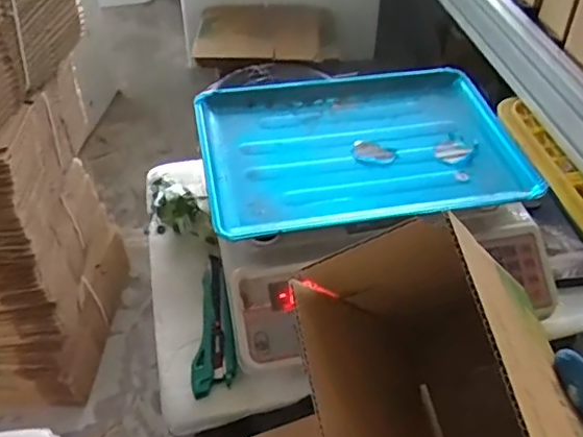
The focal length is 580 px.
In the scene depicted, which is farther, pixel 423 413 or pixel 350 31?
pixel 350 31

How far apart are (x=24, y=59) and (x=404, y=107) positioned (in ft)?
1.396

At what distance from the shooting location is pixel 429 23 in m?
1.524

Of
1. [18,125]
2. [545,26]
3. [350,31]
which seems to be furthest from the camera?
[350,31]

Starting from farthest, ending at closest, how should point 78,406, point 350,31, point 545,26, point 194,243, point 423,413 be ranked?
point 350,31, point 545,26, point 78,406, point 194,243, point 423,413

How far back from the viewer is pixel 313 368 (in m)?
0.323

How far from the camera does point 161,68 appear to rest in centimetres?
165.9

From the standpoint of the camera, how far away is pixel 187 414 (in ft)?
1.789

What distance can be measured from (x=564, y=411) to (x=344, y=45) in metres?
1.458

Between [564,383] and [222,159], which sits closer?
[564,383]

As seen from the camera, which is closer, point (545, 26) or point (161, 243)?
point (161, 243)

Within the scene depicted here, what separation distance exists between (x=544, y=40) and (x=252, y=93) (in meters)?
0.577

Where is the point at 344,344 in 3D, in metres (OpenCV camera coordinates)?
(0.033, 0.079, 0.367)

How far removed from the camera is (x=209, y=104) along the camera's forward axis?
0.690m

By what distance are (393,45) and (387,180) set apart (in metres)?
1.157

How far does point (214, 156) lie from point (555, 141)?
58.9 cm

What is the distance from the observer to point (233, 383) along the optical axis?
55.5 cm

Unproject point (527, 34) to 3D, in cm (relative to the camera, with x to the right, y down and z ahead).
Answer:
(41.6, -32.4, 101.6)

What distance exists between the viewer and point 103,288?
0.966 m

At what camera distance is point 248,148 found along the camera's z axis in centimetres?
64.8

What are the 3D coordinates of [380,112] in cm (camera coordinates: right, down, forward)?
(10.9, -13.0, 71.1)

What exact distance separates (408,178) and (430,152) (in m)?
0.050

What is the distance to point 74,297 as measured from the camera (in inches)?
33.29
